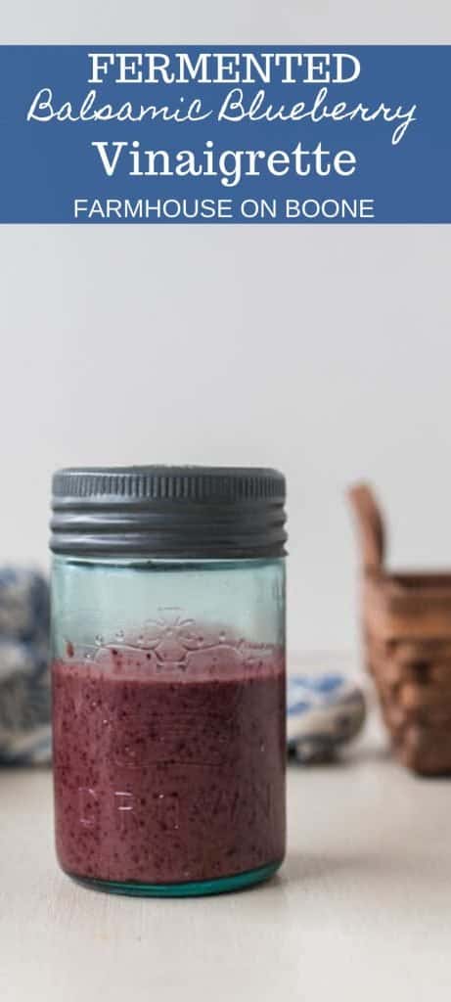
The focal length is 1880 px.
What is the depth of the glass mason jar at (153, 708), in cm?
57.5
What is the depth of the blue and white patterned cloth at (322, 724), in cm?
81.4
